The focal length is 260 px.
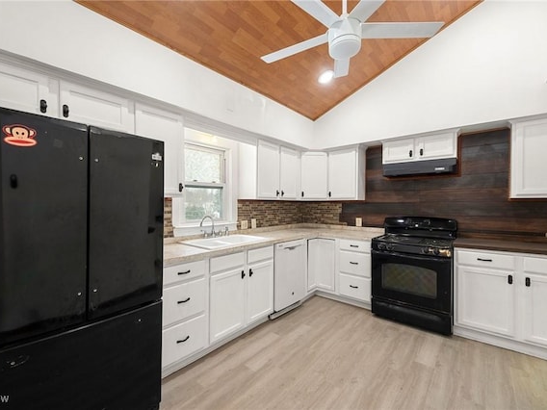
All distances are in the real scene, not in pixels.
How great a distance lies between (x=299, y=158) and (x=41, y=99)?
3.12m

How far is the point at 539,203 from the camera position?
2797 millimetres

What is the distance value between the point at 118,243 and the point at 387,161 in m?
3.21

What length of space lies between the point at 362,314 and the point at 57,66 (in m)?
3.69

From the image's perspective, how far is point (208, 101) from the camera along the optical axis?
2.53 metres

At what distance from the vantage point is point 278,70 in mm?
2873

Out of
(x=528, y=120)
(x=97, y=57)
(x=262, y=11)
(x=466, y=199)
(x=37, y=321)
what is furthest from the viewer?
(x=466, y=199)

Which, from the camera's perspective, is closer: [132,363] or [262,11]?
[132,363]

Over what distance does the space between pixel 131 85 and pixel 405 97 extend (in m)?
3.03

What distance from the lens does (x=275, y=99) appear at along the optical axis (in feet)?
11.0

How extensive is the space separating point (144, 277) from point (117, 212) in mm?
442

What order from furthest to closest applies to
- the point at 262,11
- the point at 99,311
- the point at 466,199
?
1. the point at 466,199
2. the point at 262,11
3. the point at 99,311

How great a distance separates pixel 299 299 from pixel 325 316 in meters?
0.38

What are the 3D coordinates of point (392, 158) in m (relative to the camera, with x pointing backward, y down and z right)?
(-3.42, -0.61, 1.53)

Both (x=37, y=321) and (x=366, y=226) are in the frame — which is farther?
(x=366, y=226)

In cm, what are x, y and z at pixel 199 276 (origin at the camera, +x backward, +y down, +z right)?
(-213, 60, -62)

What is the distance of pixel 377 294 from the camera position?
3116 millimetres

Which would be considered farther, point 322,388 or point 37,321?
point 322,388

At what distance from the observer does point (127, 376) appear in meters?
1.47

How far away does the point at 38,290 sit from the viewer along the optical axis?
1.15 metres

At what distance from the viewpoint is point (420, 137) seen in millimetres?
3221

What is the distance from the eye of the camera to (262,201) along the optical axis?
3857mm

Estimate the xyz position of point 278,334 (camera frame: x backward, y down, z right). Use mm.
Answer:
(-2690, 1342, 48)
